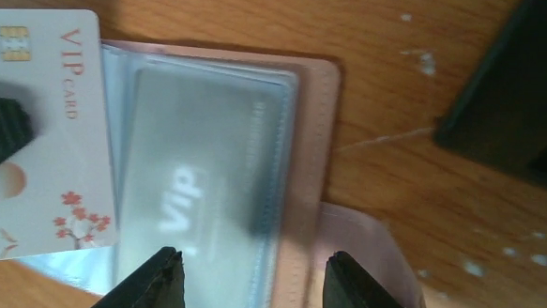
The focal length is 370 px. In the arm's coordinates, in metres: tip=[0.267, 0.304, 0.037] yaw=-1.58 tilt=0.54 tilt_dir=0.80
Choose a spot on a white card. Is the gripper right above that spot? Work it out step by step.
White card: at (41, 137)
Going straight down, the gripper lands at: (288, 233)
Offset right in the image ≈ -0.080 m
Offset up in the image ≈ 0.030 m
Image right, in the arm's axes = (cos(yaw), sin(yaw)) = (cos(-1.58), sin(-1.58)) = (-0.009, -1.000)
Image up, in the arm's axes = (-sin(yaw), cos(yaw)) = (1.000, -0.009)
Move = offset right × image right + offset up × image up = -0.080 × (-0.009, -1.000) + 0.030 × (1.000, -0.009) = (0.031, 0.080) m
Target = tip + move = (0.267, 0.304) + (0.031, 0.080) = (0.298, 0.384) m
Length of the move = √(0.031² + 0.080²) = 0.086 m
Lined up (within 0.02 m)? 0.086 ≥ 0.02, so no
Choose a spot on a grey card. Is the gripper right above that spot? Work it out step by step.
Grey card: at (198, 193)
Going straight down, the gripper lands at: (288, 233)
Offset right in the image ≈ -0.027 m
Offset up in the image ≈ 0.013 m
Image right, in the arm's axes = (cos(yaw), sin(yaw)) = (cos(-1.58), sin(-1.58)) = (-0.009, -1.000)
Image up, in the arm's axes = (-sin(yaw), cos(yaw)) = (1.000, -0.009)
Move = offset right × image right + offset up × image up = -0.027 × (-0.009, -1.000) + 0.013 × (1.000, -0.009) = (0.013, 0.027) m
Target = tip + move = (0.267, 0.304) + (0.013, 0.027) = (0.280, 0.331) m
Length of the move = √(0.013² + 0.027²) = 0.030 m
Lined up (within 0.02 m)? 0.030 ≥ 0.02, so no
